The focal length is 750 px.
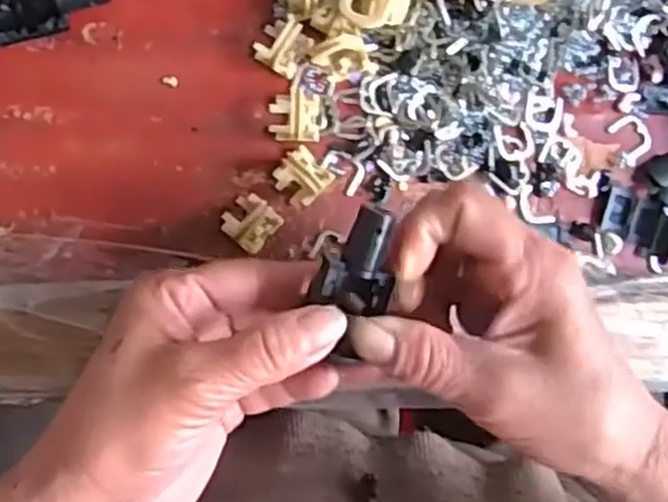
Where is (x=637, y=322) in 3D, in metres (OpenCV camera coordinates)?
(0.135, 0.030, 0.347)

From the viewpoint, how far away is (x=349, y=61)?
332 mm

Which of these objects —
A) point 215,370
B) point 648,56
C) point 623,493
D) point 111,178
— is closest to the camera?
point 215,370

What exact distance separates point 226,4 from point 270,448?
210mm

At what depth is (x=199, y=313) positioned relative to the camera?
0.849 feet

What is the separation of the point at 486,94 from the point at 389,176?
0.06m

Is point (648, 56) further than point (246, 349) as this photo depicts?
Yes

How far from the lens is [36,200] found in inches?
12.30

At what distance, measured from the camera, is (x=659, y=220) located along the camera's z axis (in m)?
0.36

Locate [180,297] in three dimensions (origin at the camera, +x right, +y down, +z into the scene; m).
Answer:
(-0.053, 0.015, 0.254)

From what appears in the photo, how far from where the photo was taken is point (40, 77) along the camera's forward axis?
1.029 ft

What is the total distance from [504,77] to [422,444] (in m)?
0.19

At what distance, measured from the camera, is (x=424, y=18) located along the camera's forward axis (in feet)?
1.09

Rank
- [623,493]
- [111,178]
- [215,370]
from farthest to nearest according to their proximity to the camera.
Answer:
[111,178] → [623,493] → [215,370]

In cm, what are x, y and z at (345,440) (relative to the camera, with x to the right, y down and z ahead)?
(0.5, 9.4, 39.1)

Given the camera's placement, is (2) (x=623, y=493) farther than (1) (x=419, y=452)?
No

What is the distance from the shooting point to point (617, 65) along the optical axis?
0.36 metres

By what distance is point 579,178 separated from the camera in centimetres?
35.6

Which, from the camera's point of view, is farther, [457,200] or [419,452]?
[419,452]

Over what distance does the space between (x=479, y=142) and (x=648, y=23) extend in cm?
10.4

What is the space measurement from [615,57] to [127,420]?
0.906 feet

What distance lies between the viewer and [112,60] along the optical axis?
32.0 centimetres

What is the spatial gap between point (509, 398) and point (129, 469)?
12.0cm
